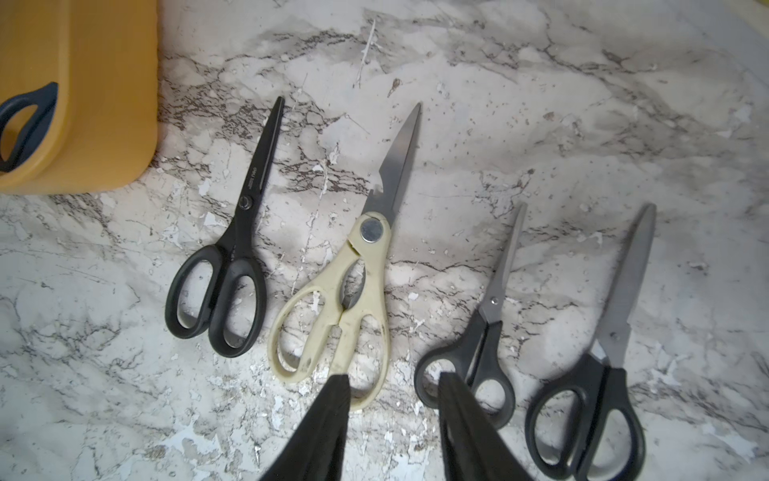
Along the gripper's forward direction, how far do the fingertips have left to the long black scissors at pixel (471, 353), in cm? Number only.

6.1

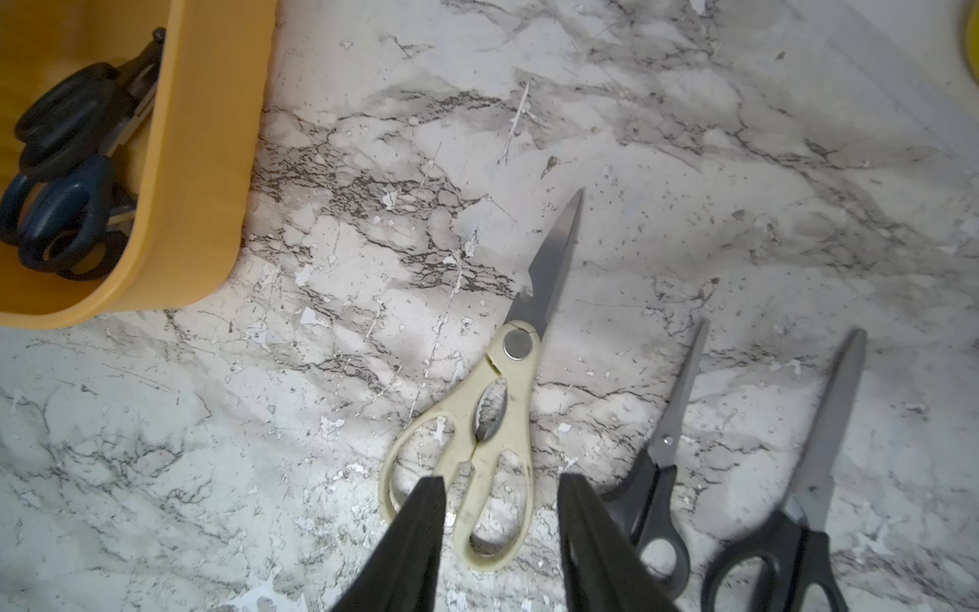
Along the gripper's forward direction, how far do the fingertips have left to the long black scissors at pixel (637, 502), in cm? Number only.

5.3

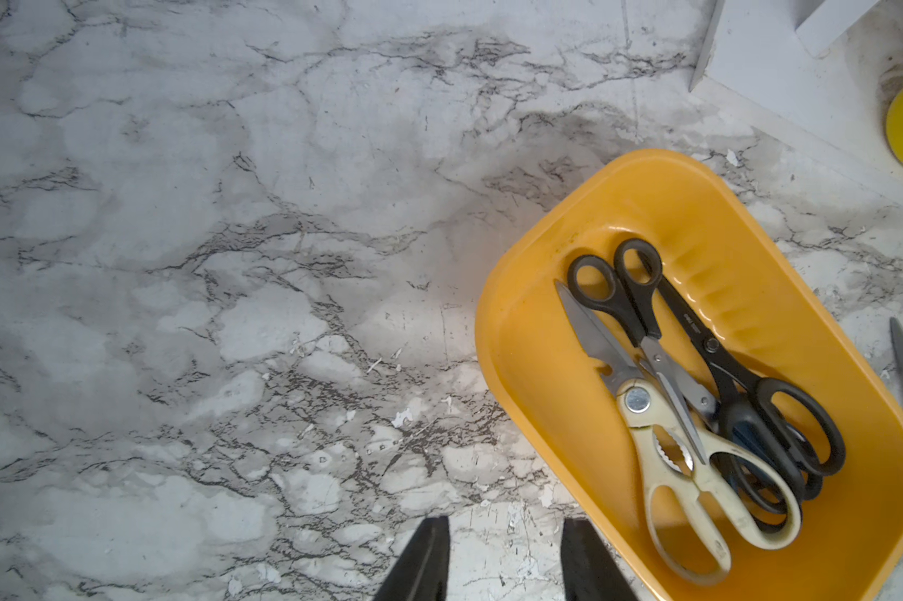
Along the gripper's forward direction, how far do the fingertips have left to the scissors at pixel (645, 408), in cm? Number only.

11.5

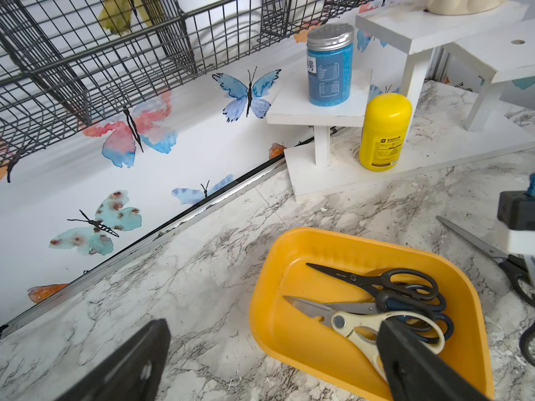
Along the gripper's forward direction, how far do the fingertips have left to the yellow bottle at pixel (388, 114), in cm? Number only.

32.4

